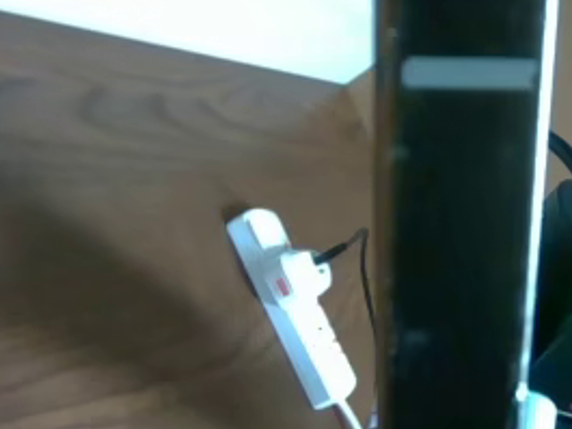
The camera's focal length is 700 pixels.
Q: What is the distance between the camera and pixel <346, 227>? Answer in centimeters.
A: roughly 91.6 cm
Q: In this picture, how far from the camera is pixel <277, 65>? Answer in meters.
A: roughly 0.960 m
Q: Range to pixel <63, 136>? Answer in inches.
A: roughly 24.3 in
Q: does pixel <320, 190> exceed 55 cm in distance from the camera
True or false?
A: true
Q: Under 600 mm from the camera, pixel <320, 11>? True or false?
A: false
